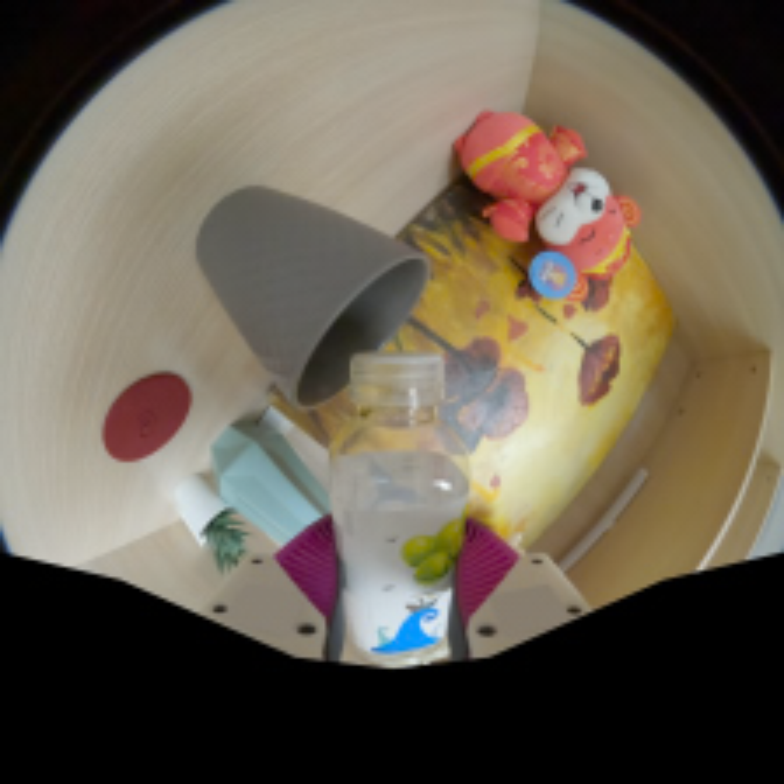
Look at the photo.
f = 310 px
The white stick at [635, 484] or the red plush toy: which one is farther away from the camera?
white stick
